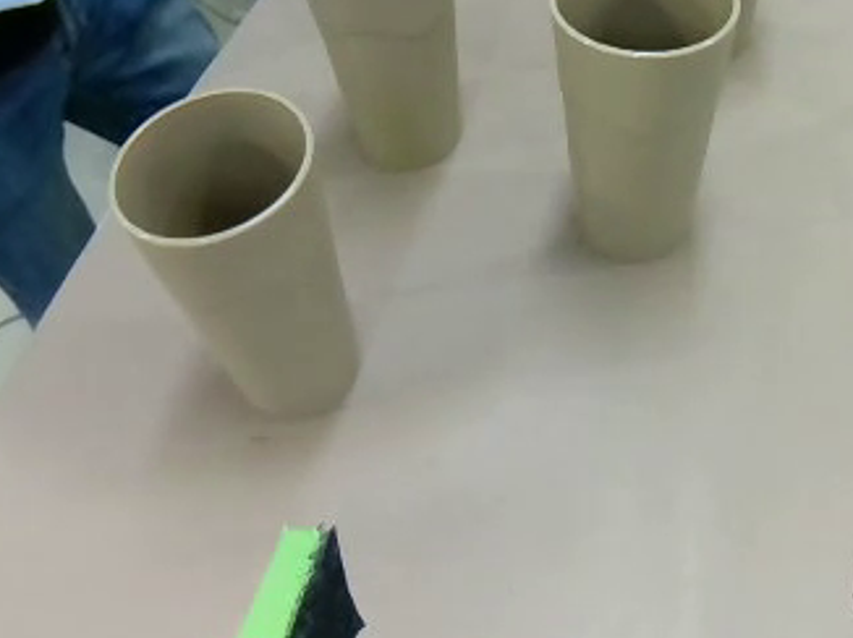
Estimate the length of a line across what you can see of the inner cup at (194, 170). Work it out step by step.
Actual span: about 8.8 cm
Endpoints: (113, 203), (307, 125)
Apparent span = sqrt((307 - 113)^2 + (203 - 125)^2) = 209 px
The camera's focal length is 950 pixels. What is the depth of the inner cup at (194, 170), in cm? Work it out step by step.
Distance from the camera = focal length * actual span / apparent span = 950 * 8.8 / 209 = 40.0 cm
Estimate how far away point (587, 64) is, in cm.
41.3
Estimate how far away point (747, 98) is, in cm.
60.6
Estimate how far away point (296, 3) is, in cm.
70.4
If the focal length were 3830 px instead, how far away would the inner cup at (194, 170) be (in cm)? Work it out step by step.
Distance from the camera = focal length * actual span / apparent span = 3830 * 8.8 / 209 = 161.3 cm
